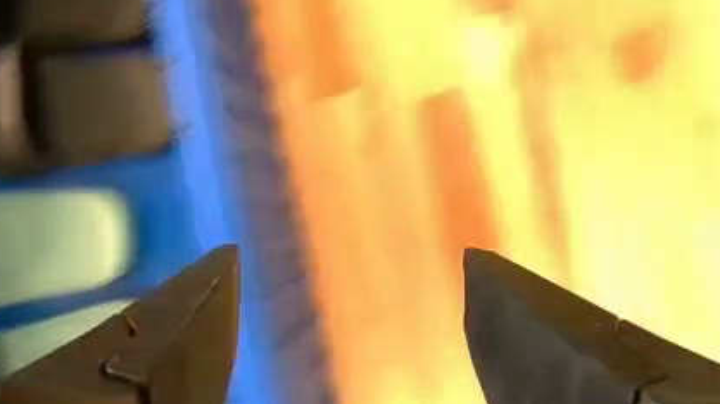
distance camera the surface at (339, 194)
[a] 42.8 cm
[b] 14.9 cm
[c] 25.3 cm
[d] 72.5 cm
a
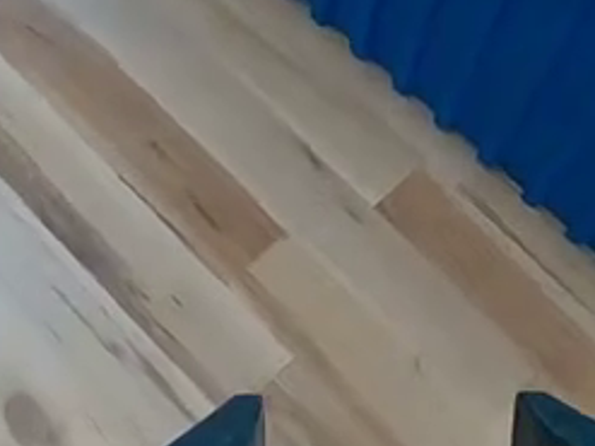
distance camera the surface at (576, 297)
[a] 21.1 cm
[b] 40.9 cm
b
